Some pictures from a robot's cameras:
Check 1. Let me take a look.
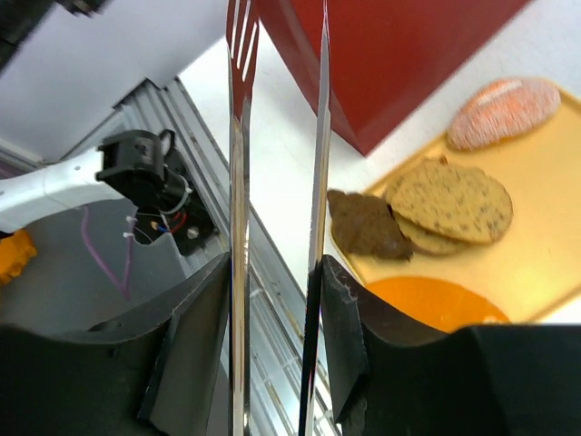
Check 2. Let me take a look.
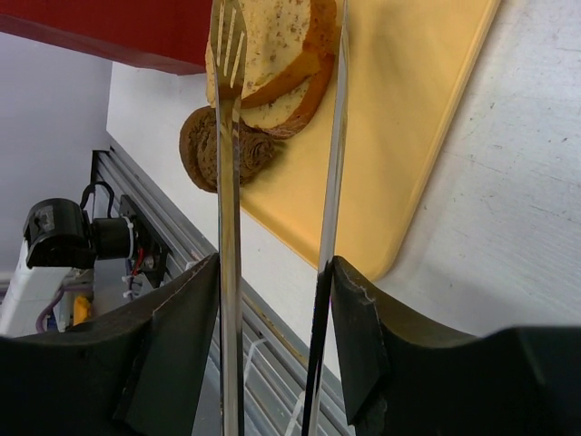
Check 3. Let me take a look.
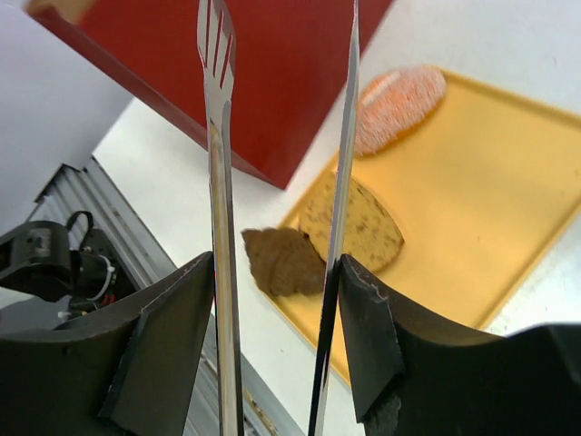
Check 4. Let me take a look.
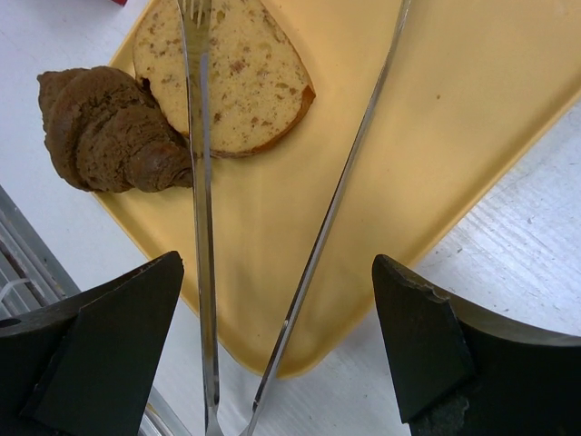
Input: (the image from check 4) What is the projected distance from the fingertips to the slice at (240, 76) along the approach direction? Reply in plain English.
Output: I'd say 0.096 m.
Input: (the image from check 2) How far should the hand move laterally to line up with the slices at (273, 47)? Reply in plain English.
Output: 0.005 m to the left, more or less.
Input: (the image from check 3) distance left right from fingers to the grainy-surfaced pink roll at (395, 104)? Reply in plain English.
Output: Roughly 0.106 m to the right for the grainy-surfaced pink roll at (395, 104).
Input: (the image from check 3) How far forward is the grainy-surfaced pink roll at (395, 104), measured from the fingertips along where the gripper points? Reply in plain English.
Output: The grainy-surfaced pink roll at (395, 104) is 0.225 m ahead.
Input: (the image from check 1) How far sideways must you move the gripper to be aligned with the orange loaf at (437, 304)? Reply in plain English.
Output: For the orange loaf at (437, 304): 0.141 m to the right.
